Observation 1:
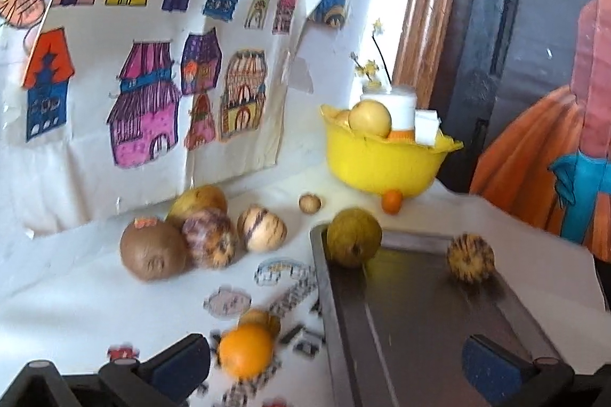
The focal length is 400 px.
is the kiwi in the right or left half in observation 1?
Left.
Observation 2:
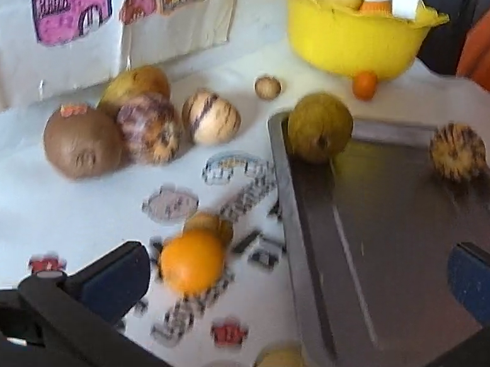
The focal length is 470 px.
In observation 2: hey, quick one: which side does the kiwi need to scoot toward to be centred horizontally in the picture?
Right.
